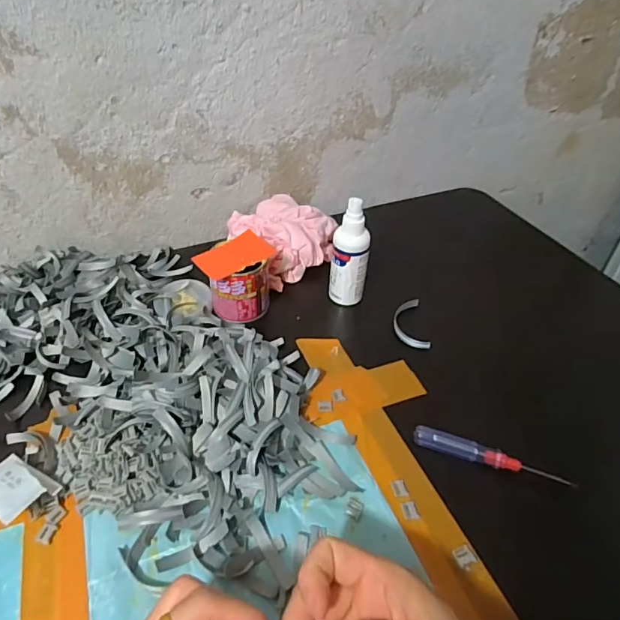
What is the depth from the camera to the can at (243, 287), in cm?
51.1
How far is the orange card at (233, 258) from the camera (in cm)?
49.8
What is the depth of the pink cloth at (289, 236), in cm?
59.5
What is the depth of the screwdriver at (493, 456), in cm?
38.0
